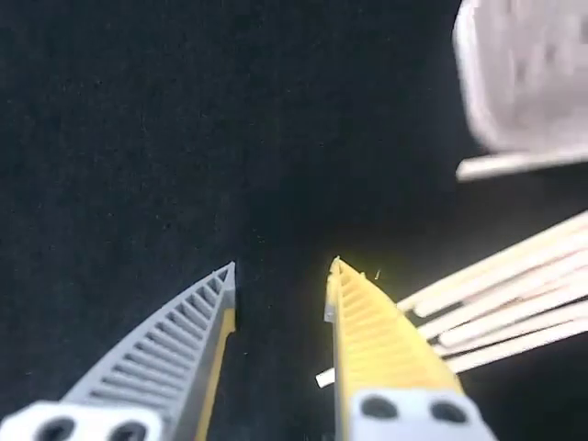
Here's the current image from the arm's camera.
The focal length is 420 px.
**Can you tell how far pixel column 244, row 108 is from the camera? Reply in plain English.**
From the viewpoint of this photo, pixel column 244, row 108 is 174 millimetres away.

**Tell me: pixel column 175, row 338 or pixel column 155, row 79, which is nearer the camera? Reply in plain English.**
Between pixel column 175, row 338 and pixel column 155, row 79, the lens is nearest to pixel column 175, row 338.

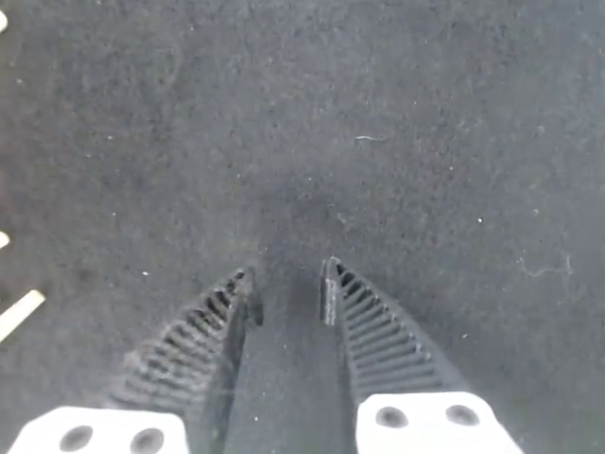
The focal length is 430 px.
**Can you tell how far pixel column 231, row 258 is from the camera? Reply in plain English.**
From the viewpoint of this photo, pixel column 231, row 258 is 137 millimetres away.

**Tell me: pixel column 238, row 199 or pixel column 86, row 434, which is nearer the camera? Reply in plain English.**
Between pixel column 238, row 199 and pixel column 86, row 434, the lens is nearest to pixel column 86, row 434.

